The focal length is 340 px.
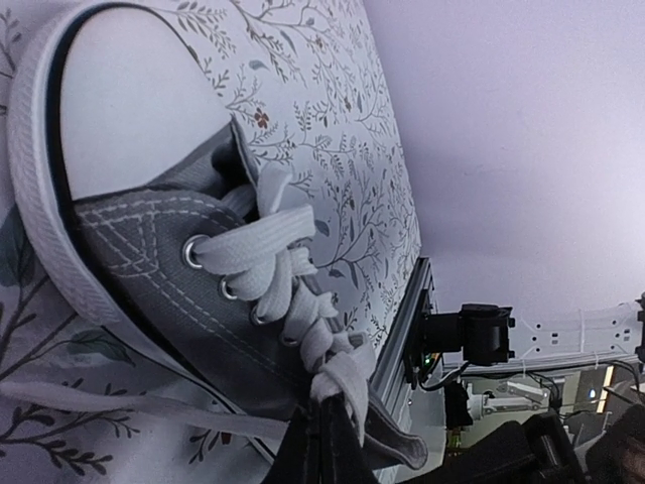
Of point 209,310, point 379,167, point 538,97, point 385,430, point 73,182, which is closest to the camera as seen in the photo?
point 73,182

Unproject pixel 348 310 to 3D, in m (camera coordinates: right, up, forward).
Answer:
(0.024, -0.060, 0.281)

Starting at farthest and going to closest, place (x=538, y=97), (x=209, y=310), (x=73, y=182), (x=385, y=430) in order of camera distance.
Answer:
(x=538, y=97)
(x=385, y=430)
(x=209, y=310)
(x=73, y=182)

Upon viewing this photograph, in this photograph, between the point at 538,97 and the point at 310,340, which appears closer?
the point at 310,340

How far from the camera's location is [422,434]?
1.682ft

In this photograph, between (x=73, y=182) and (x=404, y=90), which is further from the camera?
(x=404, y=90)

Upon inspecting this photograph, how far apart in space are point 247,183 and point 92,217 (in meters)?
0.050

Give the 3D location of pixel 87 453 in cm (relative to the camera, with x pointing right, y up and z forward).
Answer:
(-7.6, -7.0, 7.9)

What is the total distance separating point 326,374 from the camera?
91 mm

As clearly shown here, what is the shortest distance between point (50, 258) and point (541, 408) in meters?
1.519

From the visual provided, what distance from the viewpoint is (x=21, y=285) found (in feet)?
0.240

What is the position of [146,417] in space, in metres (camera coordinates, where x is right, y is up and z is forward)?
(-0.064, -0.067, 0.104)

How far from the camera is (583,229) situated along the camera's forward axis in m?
0.561

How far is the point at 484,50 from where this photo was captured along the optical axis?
1.687 ft

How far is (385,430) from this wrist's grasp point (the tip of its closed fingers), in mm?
82

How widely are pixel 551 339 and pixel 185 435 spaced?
448mm

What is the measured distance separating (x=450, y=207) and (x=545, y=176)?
0.667ft

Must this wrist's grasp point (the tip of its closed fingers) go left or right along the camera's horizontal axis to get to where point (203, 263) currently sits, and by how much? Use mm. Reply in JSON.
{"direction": "left", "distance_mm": 30}

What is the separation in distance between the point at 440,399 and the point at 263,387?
0.735m

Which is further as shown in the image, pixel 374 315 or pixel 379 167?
pixel 379 167

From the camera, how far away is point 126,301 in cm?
7.9

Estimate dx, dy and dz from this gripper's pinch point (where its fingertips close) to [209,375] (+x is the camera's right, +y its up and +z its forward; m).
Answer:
(-0.034, 0.009, 0.002)

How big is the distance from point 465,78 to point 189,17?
54.8cm

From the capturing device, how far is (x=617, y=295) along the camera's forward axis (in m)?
0.576

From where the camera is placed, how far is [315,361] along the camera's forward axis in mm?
105

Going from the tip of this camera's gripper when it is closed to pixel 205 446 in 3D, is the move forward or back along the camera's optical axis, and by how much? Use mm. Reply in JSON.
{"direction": "forward", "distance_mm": 31}

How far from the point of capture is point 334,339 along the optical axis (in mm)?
107
